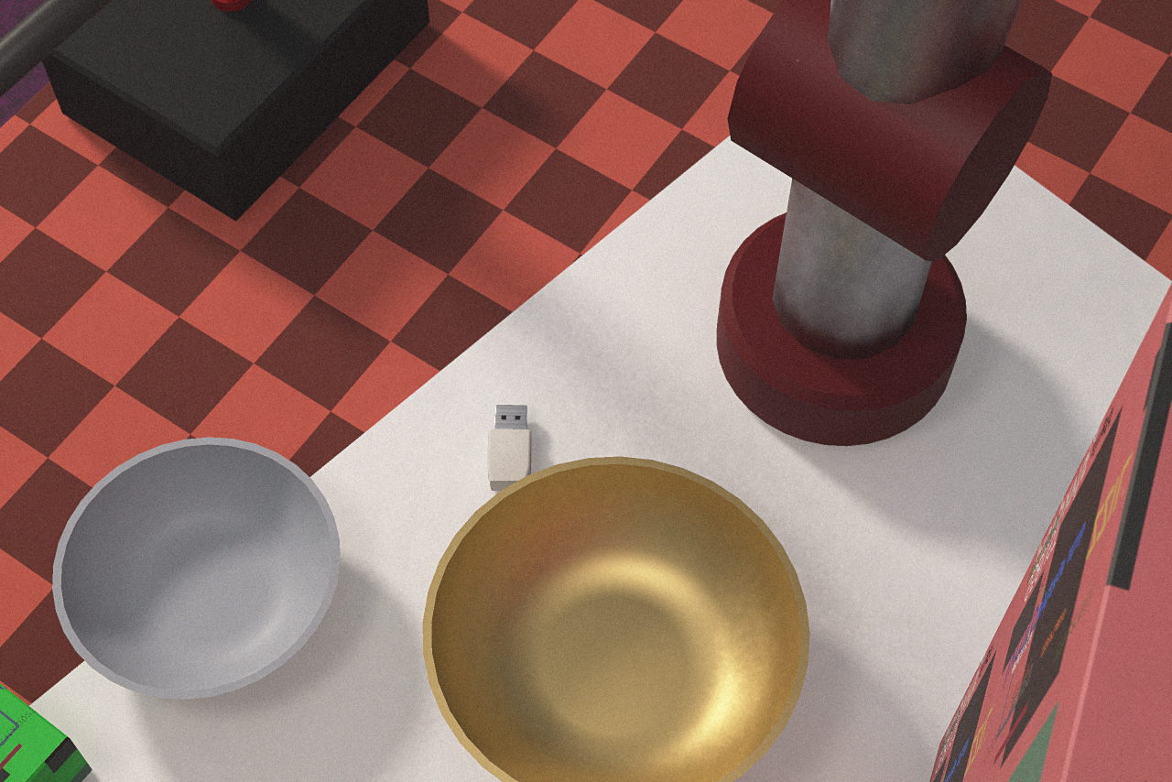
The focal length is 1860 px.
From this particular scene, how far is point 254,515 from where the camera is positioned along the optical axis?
67.7 cm

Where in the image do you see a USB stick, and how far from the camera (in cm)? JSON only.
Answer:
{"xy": [509, 447], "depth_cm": 68.7}

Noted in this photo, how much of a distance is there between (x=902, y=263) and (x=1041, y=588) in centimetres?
18.9

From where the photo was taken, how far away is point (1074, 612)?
0.38 meters

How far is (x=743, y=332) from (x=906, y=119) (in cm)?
14.5

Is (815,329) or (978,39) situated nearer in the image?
(978,39)

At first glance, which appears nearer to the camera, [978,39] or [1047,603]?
[1047,603]

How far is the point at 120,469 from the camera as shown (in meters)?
0.66

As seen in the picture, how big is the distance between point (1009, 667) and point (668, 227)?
310mm

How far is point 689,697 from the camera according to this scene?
0.65 metres

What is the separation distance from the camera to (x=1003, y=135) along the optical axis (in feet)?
1.88

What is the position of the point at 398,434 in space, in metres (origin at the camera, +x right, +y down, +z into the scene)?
(-0.071, 0.016, 0.701)

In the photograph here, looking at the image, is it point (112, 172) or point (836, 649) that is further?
point (112, 172)

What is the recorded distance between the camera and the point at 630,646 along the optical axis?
0.65 m

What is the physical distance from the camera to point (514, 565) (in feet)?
2.16

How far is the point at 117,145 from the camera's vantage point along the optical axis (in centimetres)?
76.5

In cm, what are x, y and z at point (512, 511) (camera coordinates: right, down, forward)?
(-2.6, 4.2, 65.3)

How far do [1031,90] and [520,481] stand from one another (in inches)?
8.56
